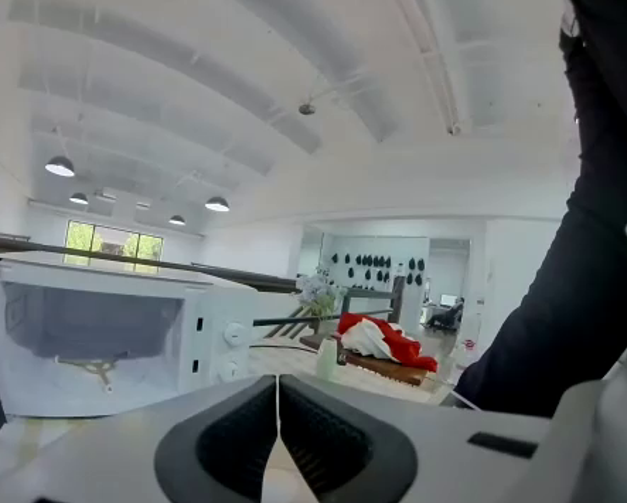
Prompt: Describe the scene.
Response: A gripper is in front of an open white microwave in a large, bright room with a high white ceiling and hanging lamps. Flowers and a bundle of cloth are to the right of the microwave, and a person's dark-sleeved arm is at the right edge. Further back, dark objects hang in rows on a wall beside a doorway.

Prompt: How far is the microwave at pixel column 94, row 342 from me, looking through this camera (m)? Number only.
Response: 0.30

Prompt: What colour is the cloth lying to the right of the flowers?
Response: Red and white.

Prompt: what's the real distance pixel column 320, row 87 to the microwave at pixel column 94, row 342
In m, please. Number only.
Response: 3.47

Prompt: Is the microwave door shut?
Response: No, it's open.

